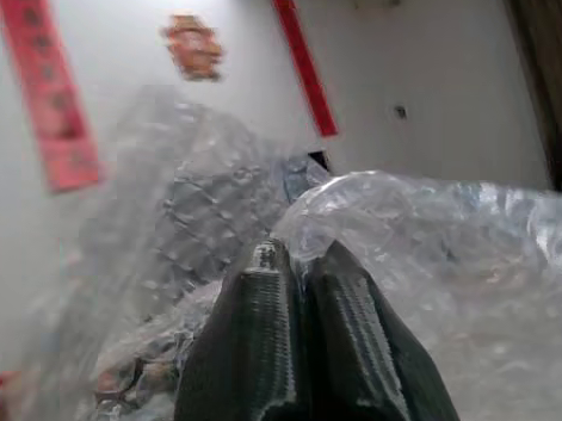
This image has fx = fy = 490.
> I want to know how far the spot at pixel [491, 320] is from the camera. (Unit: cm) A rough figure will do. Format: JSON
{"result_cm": 12}
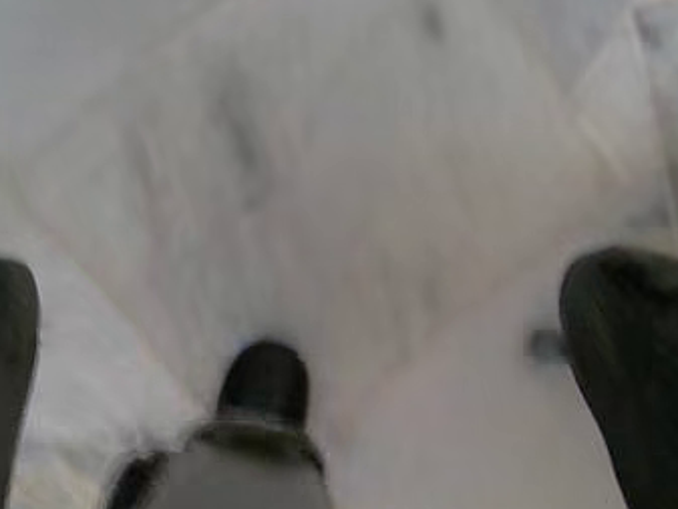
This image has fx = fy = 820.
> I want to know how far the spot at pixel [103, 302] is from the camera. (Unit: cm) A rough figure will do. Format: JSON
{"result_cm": 65}
